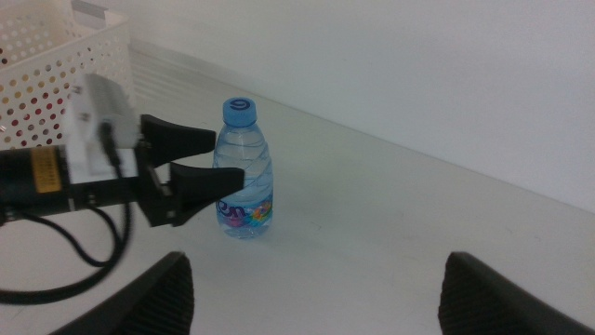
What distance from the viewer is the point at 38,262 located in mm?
456

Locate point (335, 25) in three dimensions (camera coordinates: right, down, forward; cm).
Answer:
(5.2, -19.6, 58.4)

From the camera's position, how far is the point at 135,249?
47.3cm

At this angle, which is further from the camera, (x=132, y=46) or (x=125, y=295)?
(x=132, y=46)

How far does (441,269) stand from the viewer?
0.46 metres

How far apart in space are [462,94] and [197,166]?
1.197 ft

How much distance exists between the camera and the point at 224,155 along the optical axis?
0.41 meters

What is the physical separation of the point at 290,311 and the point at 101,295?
19.1cm

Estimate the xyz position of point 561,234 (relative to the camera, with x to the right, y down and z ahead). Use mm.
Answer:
(318, 81, 507)

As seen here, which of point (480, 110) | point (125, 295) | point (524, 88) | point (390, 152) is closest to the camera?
point (125, 295)

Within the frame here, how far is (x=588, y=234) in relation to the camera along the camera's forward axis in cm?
50.9

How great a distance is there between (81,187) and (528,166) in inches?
20.40

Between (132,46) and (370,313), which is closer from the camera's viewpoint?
(370,313)

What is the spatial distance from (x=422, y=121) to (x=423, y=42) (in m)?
0.11

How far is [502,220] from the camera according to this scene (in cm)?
52.4

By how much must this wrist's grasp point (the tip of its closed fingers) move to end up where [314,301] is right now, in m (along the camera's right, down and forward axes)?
(0.011, 0.105, 0.312)

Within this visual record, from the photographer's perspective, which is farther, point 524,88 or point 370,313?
point 524,88

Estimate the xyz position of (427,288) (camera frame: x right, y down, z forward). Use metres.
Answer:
(0.136, 0.128, 0.444)

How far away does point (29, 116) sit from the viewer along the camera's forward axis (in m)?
0.53

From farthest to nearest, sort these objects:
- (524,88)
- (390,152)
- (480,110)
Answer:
(390,152)
(480,110)
(524,88)

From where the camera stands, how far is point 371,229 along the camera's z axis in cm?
50.6

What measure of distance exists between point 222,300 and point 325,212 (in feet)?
0.55

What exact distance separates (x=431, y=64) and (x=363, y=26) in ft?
0.34

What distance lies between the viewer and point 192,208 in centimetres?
35.3

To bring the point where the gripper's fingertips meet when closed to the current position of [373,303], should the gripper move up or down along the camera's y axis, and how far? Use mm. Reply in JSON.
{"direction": "down", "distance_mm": 107}

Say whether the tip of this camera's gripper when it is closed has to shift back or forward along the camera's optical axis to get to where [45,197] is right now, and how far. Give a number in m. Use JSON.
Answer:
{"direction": "forward", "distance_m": 0.197}

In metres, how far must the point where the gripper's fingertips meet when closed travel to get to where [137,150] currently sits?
0.26
